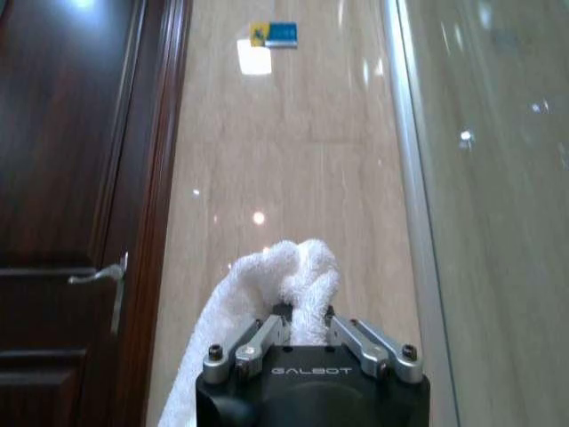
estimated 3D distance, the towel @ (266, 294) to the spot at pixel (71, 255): 26.6 inches
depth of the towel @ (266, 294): 7.8 inches
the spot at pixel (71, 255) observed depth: 26.2 inches
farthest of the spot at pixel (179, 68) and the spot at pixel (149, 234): the spot at pixel (179, 68)
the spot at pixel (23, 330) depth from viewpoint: 24.4 inches
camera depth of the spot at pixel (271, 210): 23.7 inches
